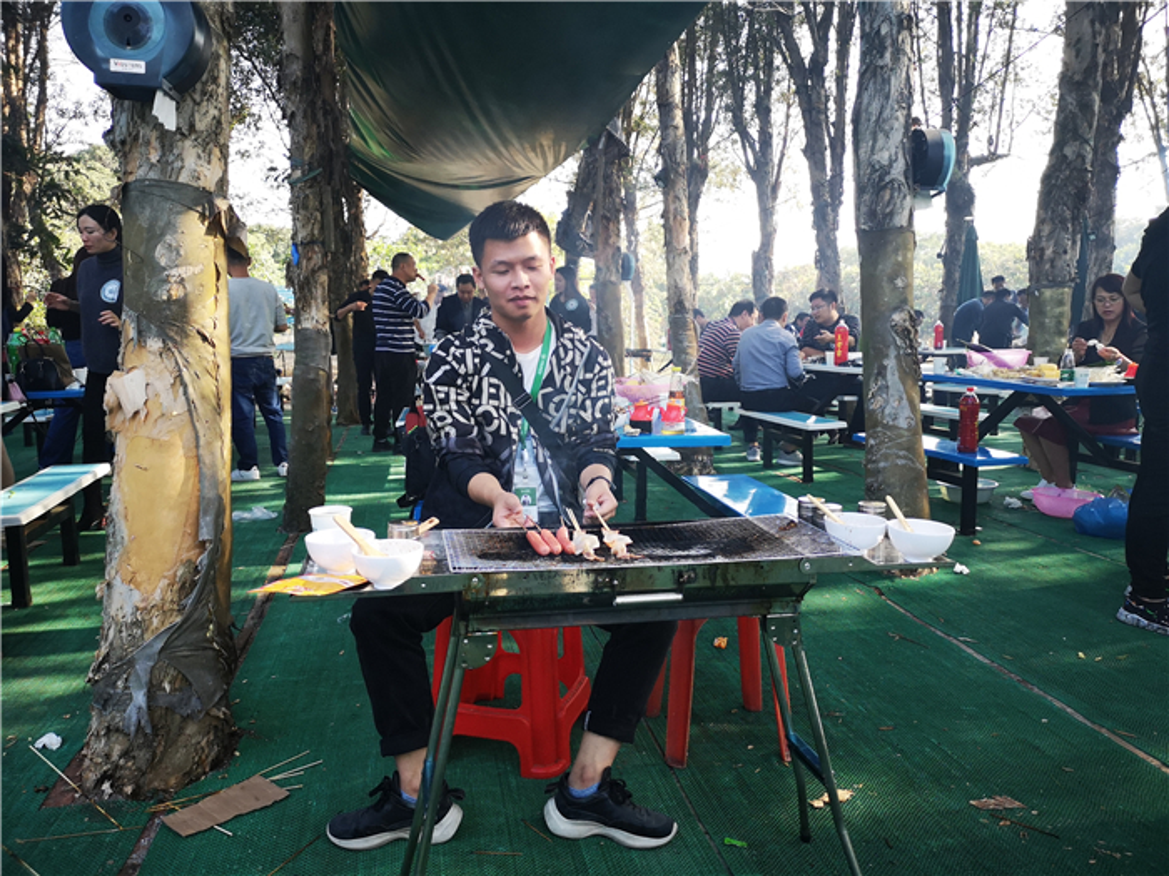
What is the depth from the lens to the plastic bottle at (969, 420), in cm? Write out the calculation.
Edges: (969, 386), (967, 453)
Actual size parallel to the image plane ≈ 33.0 cm
Apparent size = √((969 - 967)² + (453 - 386)²) = 67 px
Focal length ≈ 910 px
Depth = focal length × actual size / apparent size = 910 × 33.0 / 67 = 448.2 cm
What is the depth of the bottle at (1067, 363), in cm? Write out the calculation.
Edges: (1067, 348), (1067, 382)
Actual size parallel to the image plane ≈ 18.8 cm
Apparent size = 382 - 348 = 34 px
Depth = focal length × actual size / apparent size = 910 × 18.8 / 34 = 503.2 cm
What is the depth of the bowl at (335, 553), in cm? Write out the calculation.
Edges: (304, 538), (373, 540)
Actual size parallel to the image plane ≈ 11.2 cm
Apparent size = √((373 - 304)² + (540 - 538)²) = 69 px
Depth = focal length × actual size / apparent size = 910 × 11.2 / 69 = 147.7 cm
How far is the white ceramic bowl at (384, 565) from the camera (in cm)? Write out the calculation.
Edges: (353, 556), (423, 556)
Actual size parallel to the image plane ≈ 10.9 cm
Apparent size = 423 - 353 = 70 px
Depth = focal length × actual size / apparent size = 910 × 10.9 / 70 = 141.7 cm
